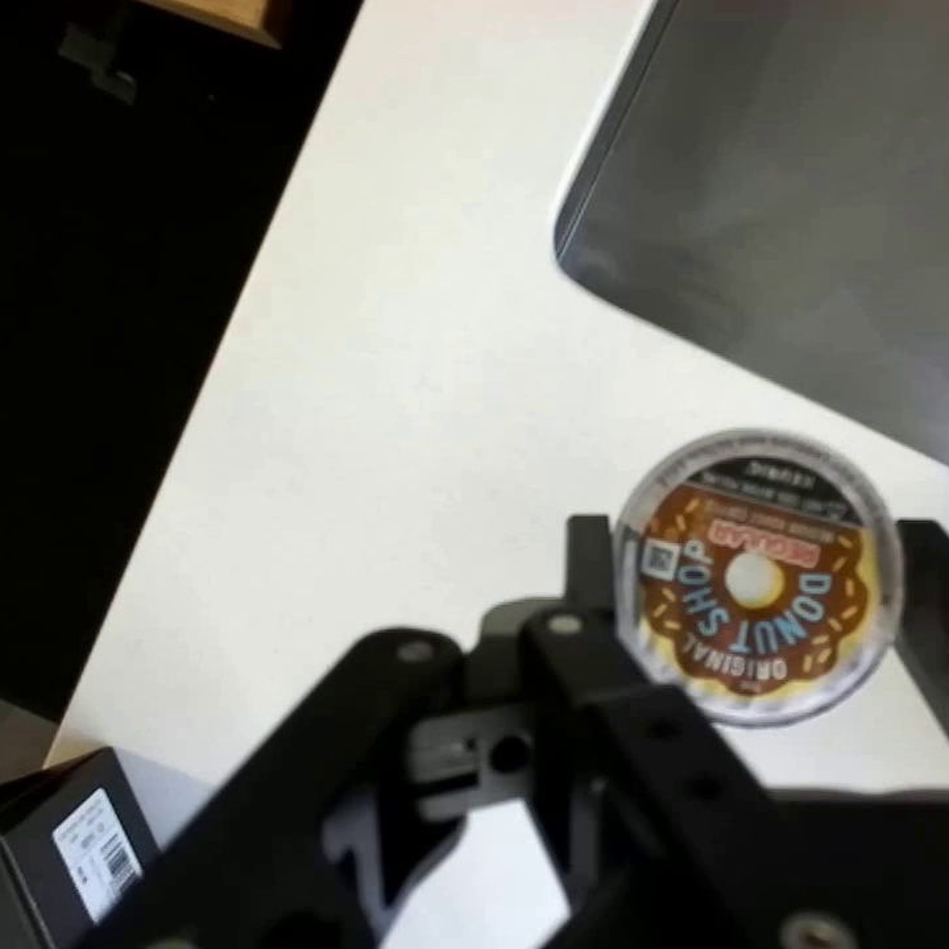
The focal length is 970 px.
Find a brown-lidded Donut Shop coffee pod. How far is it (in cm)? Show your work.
Pixel: (757, 542)
Edge pixels: (758, 430), (758, 725)
Size in pixels = 725 - 430 = 295 px
True size ~ 4.9 cm
Depth = focal length * true size / size in pixels = 970 * 4.9 / 295 = 16.1 cm
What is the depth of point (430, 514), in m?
0.321
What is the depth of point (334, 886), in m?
0.084
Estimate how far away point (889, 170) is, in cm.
47.3
